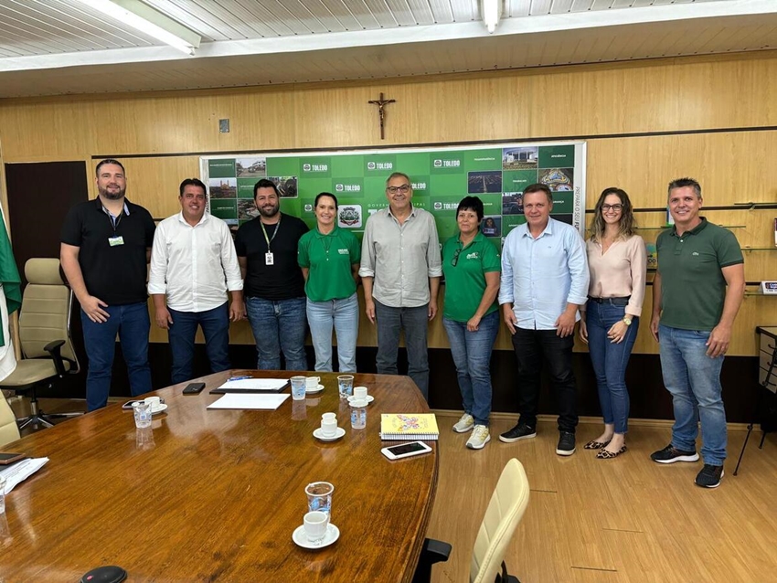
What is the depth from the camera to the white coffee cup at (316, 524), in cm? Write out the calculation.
Edges: (316, 510), (316, 542)
True size parallel to the image plane ≈ 7.3 cm
Size in pixels = 542 - 510 = 32 px
Focal length ≈ 520 px
Distance from the camera = focal length × true size / size in pixels = 520 × 7.3 / 32 = 118.6 cm
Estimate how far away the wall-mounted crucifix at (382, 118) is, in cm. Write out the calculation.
Edges: (393, 98), (380, 139)
True size parallel to the image plane ≈ 33.0 cm
Size in pixels = √((393 - 380)² + (139 - 98)²) = 43 px
Distance from the camera = focal length × true size / size in pixels = 520 × 33.0 / 43 = 399.1 cm
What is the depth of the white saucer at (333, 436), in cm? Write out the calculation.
Edges: (312, 435), (345, 433)
True size parallel to the image plane ≈ 11.2 cm
Size in pixels = √((345 - 312)² + (435 - 433)²) = 33 px
Distance from the camera = focal length × true size / size in pixels = 520 × 11.2 / 33 = 176.5 cm
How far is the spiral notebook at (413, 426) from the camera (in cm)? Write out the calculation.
Edges: (380, 426), (438, 426)
True size parallel to the image plane ≈ 20.1 cm
Size in pixels = 438 - 380 = 58 px
Distance from the camera = focal length × true size / size in pixels = 520 × 20.1 / 58 = 180.2 cm
